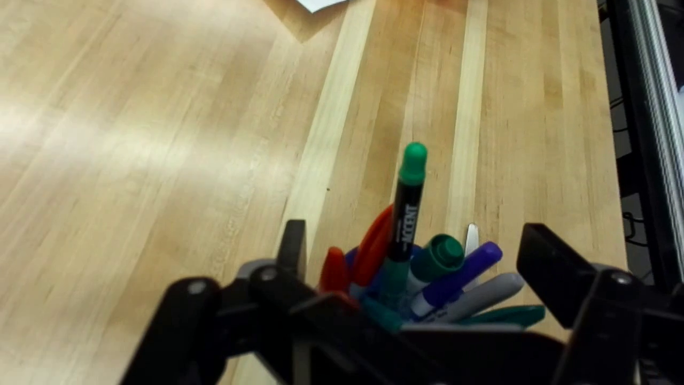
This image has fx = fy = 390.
Can you tell if point (512, 20) is closer to the camera than the grey marker @ (489, 297)? Format: JSON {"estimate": false}
Which one's nearer, the purple marker @ (464, 276) or point (353, 233)? Format: JSON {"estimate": "purple marker @ (464, 276)"}
So how far away from us is point (342, 117) in this picture, in millimetres? Roughly is fine. Format: JSON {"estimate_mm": 339}
Give the depth of point (323, 247) relative to the camera. Measure in millimetres. Roughly is fine. Format: JSON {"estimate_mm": 289}
Estimate the camera's range to point (170, 367). Measure in millimetres. Roughly is fine. Format: JSON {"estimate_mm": 79}
